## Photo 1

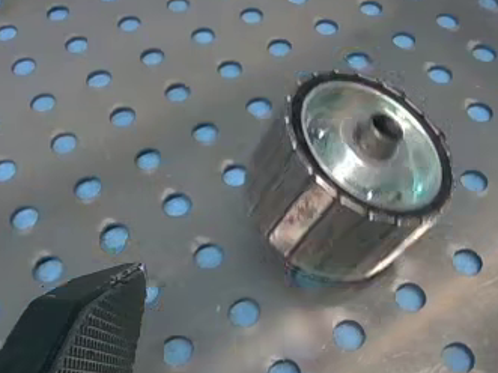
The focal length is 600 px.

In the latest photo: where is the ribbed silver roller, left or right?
right
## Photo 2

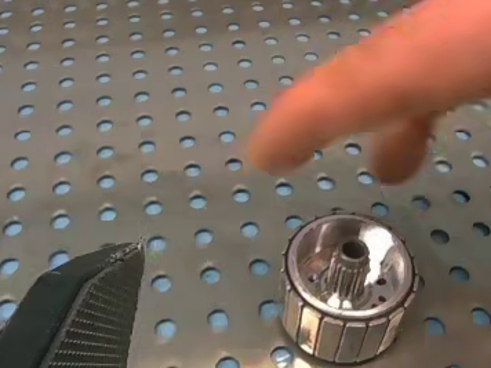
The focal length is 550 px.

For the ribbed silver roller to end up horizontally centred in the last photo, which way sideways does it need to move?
left
